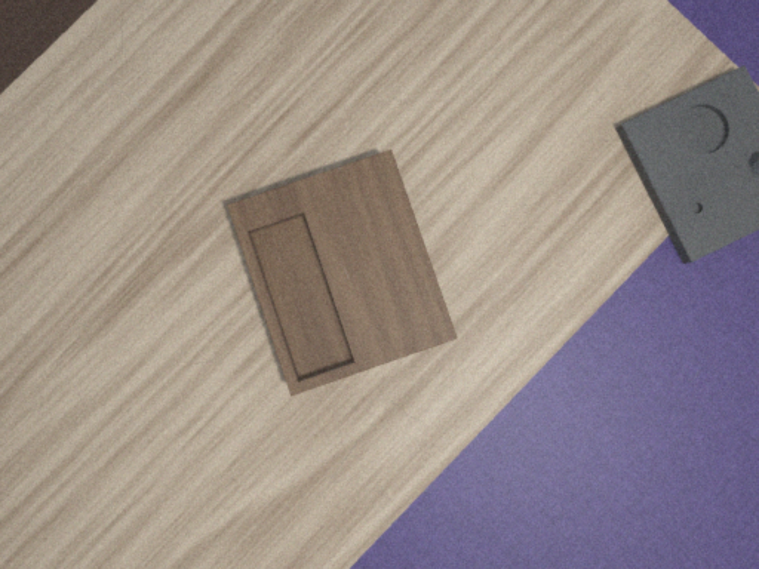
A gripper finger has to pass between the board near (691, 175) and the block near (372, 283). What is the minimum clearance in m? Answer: ~0.13 metres.
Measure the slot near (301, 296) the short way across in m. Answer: ~0.03 metres.
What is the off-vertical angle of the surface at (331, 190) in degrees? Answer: ~90 deg.
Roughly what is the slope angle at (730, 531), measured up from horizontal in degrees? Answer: ~0 deg.
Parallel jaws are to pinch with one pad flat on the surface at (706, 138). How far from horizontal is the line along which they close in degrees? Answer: ~90 deg.
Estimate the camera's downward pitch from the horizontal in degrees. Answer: ~87 deg.
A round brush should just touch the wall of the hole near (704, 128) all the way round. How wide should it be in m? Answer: ~0.03 metres.
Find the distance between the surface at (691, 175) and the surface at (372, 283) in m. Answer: ~0.20 metres.
